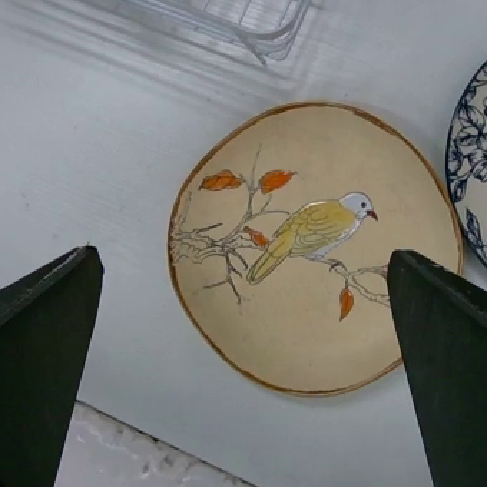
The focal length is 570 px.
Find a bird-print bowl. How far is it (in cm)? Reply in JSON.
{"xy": [292, 215], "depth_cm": 40.8}
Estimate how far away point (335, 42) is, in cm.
42.9
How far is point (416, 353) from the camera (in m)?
0.124
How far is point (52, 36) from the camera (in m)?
0.468
